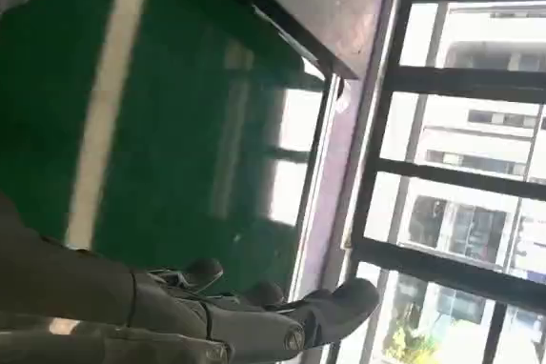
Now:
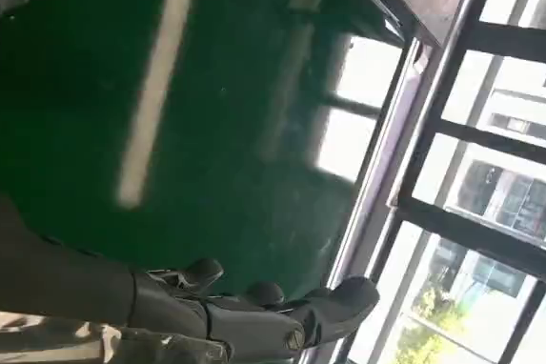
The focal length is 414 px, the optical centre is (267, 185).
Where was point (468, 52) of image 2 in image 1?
[394, 94]
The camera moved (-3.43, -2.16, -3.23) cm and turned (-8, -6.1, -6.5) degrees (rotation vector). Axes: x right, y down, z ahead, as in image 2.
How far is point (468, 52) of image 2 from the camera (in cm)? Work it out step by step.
Same point in image 1: (394, 94)
Lens distortion: small
With the camera's turn undone = (394, 94) rotated by (8, 6.1, 6.5) degrees = (464, 45)
Shift in y = 45 - 52 = -7 px, too small to triangulate
Depth by eye ~ 237.9 cm
